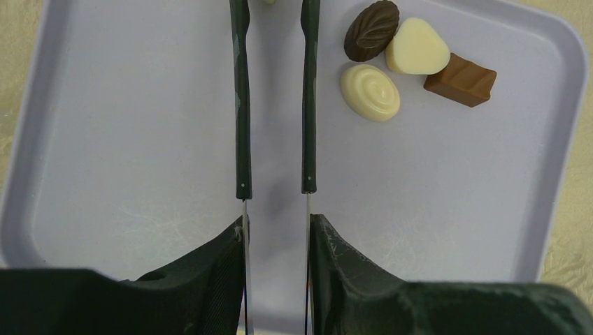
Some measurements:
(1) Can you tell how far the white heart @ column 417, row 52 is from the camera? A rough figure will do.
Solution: 17 centimeters
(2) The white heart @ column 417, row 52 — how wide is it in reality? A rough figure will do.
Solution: 3 centimeters
